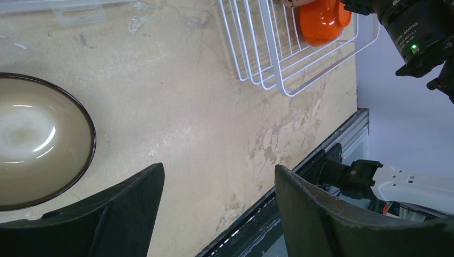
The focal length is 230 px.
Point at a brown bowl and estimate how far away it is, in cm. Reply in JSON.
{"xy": [47, 134], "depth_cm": 24.3}
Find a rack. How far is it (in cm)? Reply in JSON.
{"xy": [278, 66], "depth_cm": 28.8}
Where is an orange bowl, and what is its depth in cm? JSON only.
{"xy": [325, 18], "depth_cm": 40.9}
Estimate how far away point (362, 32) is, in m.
0.659
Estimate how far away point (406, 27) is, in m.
0.237
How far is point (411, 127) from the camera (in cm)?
67.9
